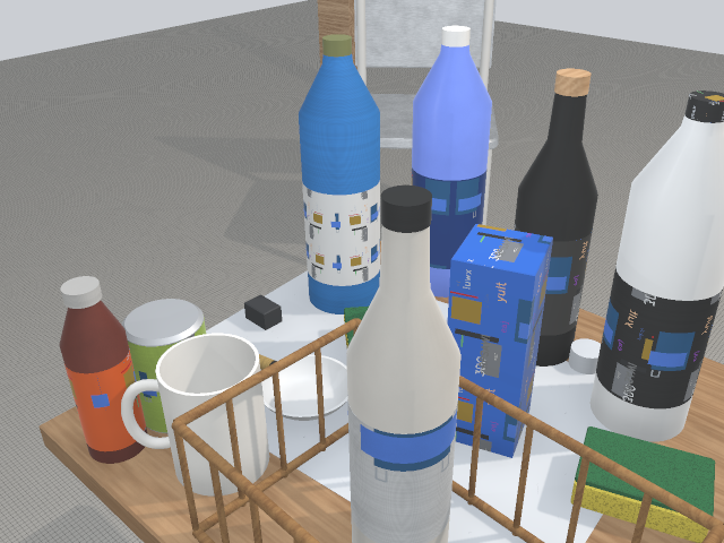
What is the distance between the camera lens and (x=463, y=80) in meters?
0.77

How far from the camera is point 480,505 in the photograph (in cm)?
59.3

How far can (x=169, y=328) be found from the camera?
64.1cm

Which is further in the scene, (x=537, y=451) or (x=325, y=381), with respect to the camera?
(x=325, y=381)

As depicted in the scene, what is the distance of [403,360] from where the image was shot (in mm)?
444

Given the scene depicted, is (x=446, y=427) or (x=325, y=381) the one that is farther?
(x=325, y=381)

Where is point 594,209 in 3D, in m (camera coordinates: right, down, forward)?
(0.223, -0.059, 0.690)

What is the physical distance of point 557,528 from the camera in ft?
1.91

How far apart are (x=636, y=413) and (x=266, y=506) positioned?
14.58 inches

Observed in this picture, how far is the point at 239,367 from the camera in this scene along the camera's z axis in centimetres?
64.3

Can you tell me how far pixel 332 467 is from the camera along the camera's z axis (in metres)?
0.64

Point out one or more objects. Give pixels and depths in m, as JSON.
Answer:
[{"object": "cylinder", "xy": [584, 355], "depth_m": 0.745}, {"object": "bottle", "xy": [341, 182], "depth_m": 0.769}, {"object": "sponge", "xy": [658, 470], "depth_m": 0.591}, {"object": "mug", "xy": [201, 375], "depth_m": 0.648}]

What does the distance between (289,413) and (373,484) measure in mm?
218

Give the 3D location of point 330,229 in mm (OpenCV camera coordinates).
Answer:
(-35, -47, 799)

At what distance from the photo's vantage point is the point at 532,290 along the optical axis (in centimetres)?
55.9

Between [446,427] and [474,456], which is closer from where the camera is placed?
[446,427]

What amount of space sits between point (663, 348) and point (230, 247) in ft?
6.29

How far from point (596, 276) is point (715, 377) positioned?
4.910ft
